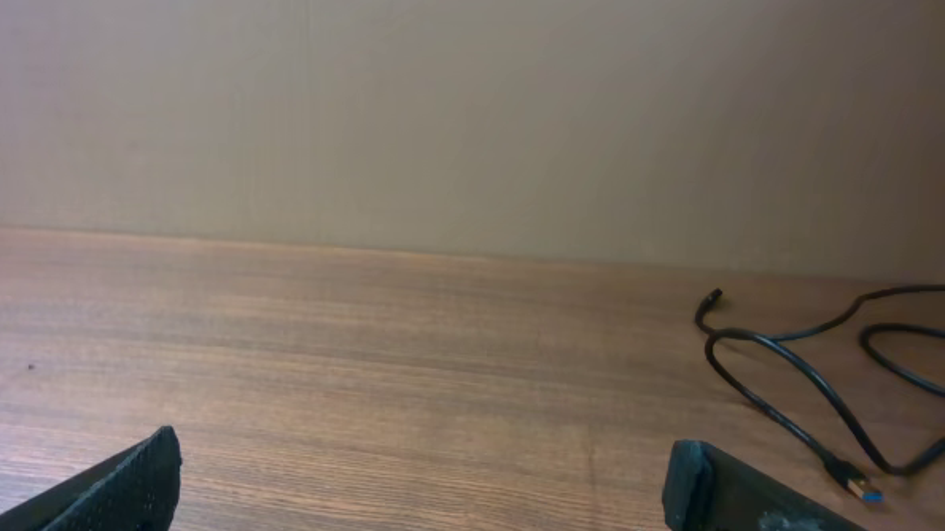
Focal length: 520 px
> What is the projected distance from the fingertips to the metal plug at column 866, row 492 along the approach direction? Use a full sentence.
Ignoring sideways offset, the metal plug at column 866, row 492 is ahead of the fingertips along the gripper's pointing direction by 15.8 cm.
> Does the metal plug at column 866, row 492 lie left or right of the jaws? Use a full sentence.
Horizontally, the metal plug at column 866, row 492 is offset from the gripper to the right.
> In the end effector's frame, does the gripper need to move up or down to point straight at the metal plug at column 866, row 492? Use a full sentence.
For pointing at the metal plug at column 866, row 492, the required vertical shift in gripper coordinates is down.
